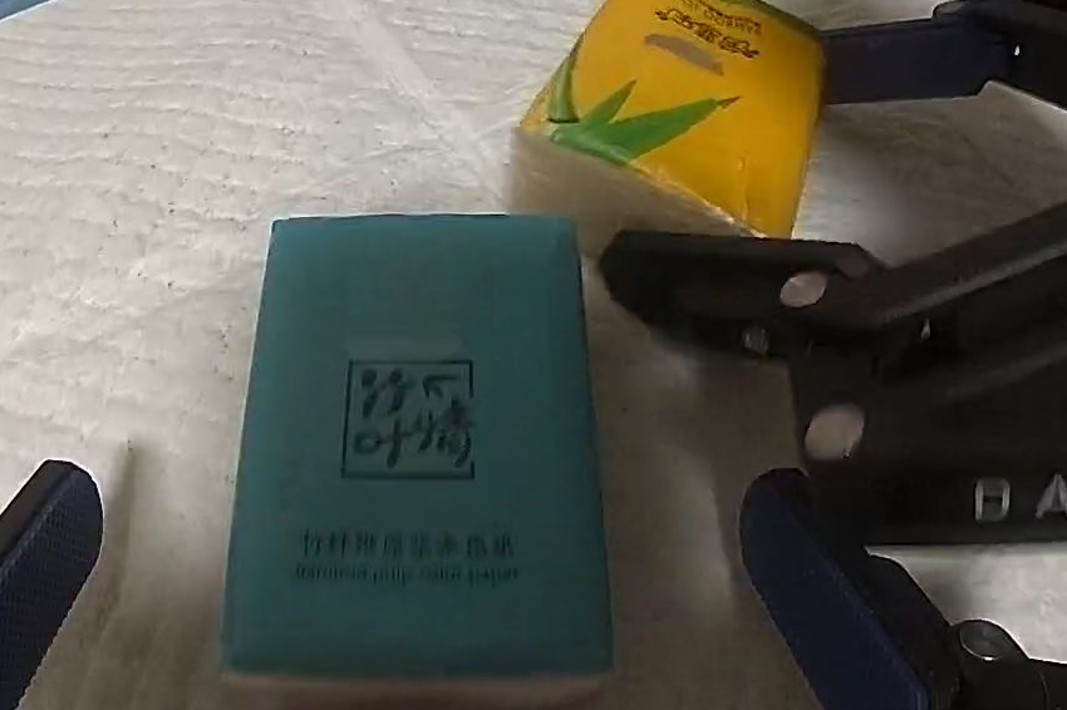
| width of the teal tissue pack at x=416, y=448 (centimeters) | 4.8 |
